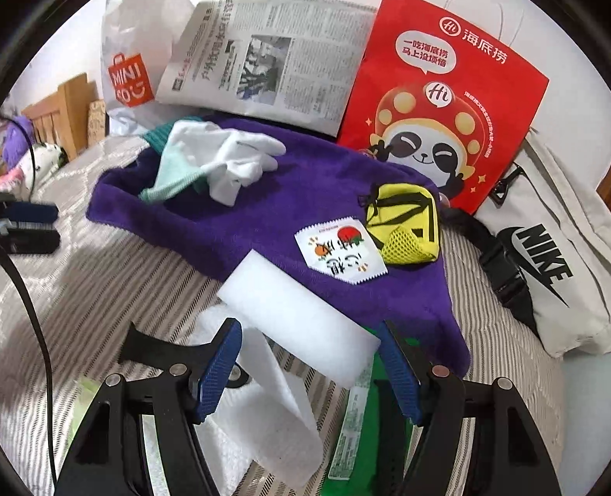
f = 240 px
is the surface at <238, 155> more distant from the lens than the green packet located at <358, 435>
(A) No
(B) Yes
(B)
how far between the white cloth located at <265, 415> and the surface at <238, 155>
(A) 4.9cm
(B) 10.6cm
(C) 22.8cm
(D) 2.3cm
(C)
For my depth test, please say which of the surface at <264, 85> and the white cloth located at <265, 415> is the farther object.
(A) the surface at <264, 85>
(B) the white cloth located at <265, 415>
(A)
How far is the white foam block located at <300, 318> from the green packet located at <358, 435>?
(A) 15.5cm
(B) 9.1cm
(B)
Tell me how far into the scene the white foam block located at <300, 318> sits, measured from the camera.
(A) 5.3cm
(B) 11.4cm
(B)
